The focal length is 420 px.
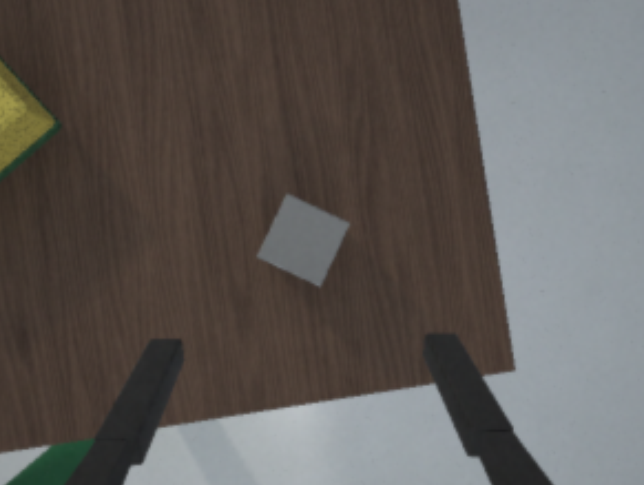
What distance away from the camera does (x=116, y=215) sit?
0.214 m

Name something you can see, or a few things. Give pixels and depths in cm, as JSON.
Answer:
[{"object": "block", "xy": [304, 240], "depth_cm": 18.9}]

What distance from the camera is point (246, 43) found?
0.219 meters

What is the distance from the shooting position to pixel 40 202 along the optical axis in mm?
211

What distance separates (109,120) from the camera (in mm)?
214

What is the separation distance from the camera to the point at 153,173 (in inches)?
8.48

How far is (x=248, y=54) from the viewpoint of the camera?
21.9 cm

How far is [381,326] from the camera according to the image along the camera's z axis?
224mm

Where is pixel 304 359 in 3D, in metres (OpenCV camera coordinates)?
(-0.010, 0.061, 0.221)

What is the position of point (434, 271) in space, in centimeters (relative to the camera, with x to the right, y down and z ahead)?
(6.0, 1.5, 22.6)

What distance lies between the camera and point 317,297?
222 mm
